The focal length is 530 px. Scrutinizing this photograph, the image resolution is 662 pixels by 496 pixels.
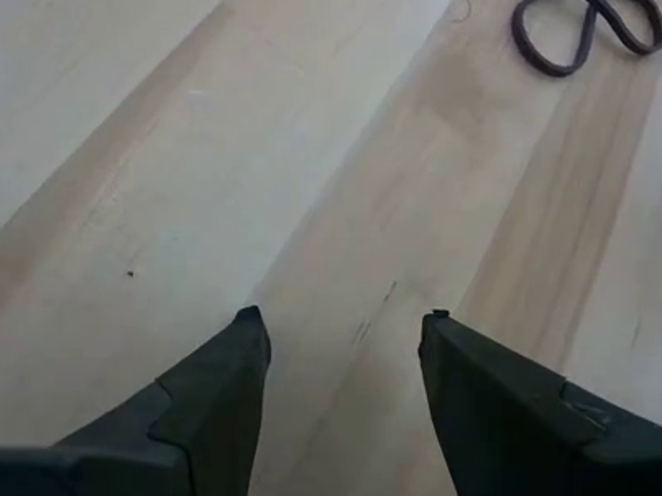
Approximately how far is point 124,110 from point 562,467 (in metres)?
0.100

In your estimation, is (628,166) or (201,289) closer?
(201,289)

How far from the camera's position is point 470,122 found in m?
0.148

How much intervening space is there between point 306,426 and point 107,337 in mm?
44

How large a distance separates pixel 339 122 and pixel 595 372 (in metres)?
0.095

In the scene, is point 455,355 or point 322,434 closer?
point 455,355

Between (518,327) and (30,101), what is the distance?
0.408ft

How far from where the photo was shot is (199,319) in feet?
0.350

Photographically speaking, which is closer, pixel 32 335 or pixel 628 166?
pixel 32 335

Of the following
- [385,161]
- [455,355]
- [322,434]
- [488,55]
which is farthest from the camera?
[488,55]

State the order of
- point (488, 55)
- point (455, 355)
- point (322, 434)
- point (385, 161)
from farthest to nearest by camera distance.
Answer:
point (488, 55), point (385, 161), point (322, 434), point (455, 355)

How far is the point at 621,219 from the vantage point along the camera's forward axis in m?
0.163

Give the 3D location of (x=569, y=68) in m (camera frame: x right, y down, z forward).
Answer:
(0.072, -0.055, 0.166)

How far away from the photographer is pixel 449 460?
3.67 inches

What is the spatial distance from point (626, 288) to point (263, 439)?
114 mm

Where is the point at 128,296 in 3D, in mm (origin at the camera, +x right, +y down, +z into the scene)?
(-40, 10, 102)

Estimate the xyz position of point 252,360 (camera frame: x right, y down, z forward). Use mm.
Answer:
(-13, 19, 88)

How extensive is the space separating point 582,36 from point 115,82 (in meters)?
0.145

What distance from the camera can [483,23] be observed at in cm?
15.8

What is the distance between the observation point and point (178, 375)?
75 mm

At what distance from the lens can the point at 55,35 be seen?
0.350ft

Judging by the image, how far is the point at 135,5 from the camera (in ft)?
0.379

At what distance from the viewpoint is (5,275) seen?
94mm
